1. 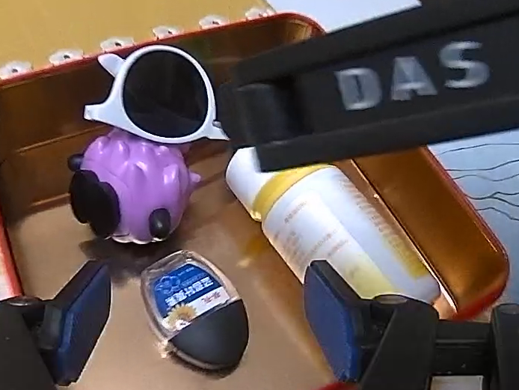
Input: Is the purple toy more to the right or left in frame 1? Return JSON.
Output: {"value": "left"}
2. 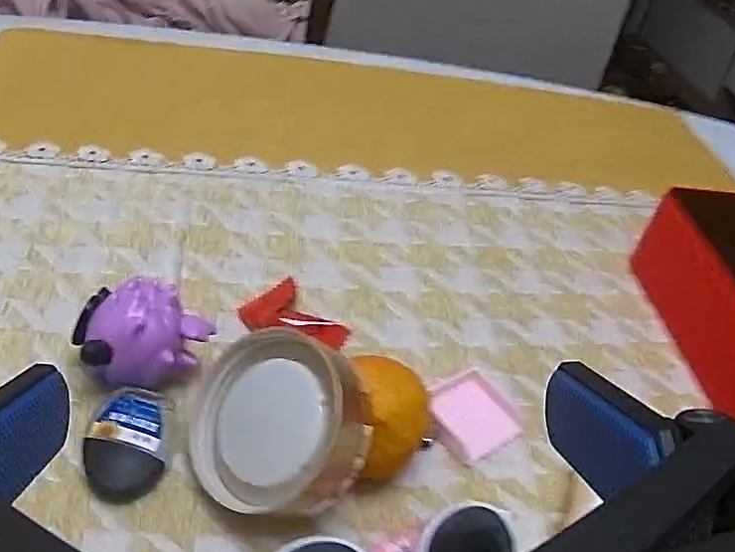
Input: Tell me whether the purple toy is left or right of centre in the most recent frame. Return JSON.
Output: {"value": "left"}
